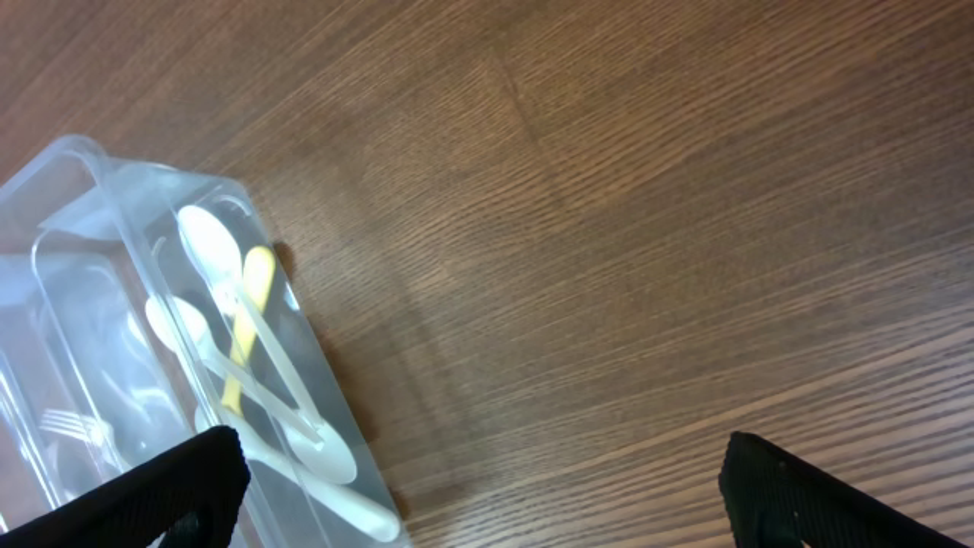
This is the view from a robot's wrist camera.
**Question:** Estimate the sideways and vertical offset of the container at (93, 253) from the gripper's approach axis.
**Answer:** left 0.288m and down 0.065m

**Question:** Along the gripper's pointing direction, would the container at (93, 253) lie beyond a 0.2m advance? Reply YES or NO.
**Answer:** YES

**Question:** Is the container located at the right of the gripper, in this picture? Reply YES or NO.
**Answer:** NO

